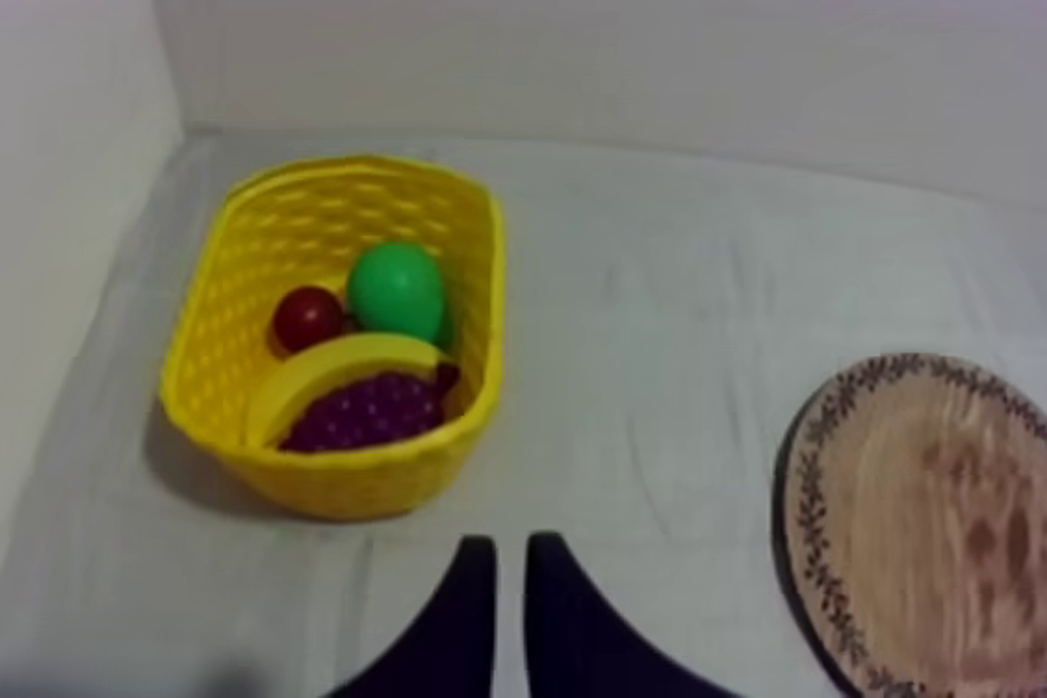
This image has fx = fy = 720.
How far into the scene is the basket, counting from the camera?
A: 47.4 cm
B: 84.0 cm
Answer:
A
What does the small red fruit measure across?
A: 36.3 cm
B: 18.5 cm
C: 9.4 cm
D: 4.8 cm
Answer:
D
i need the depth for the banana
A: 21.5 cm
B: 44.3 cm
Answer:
B
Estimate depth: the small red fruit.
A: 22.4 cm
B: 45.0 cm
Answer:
B
